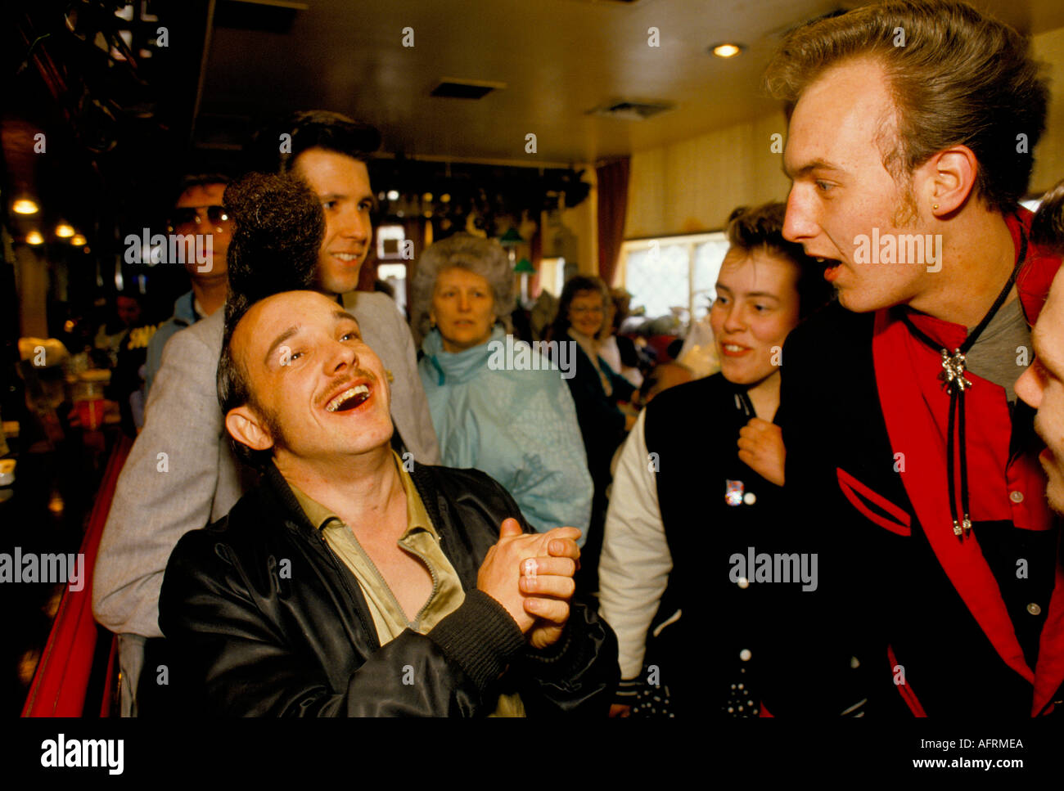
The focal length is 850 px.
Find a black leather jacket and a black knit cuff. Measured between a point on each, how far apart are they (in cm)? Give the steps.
Black leather jacket: at (325, 627), depth ≈ 94.3 cm
Black knit cuff: at (479, 638), depth ≈ 87.2 cm
Gap in the image plane ≈ 17.6 cm
Depth gap = 94.3 - 87.2 = 7.1 cm
Total distance = √(gap in the image plane² + depth gap²) = √(17.6² + 7.1²) = 19.0 cm
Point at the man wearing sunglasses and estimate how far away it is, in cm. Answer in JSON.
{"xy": [206, 274], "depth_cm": 145.3}
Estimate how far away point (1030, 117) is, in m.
0.99
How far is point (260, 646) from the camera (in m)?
0.89
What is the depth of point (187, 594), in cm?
91.3
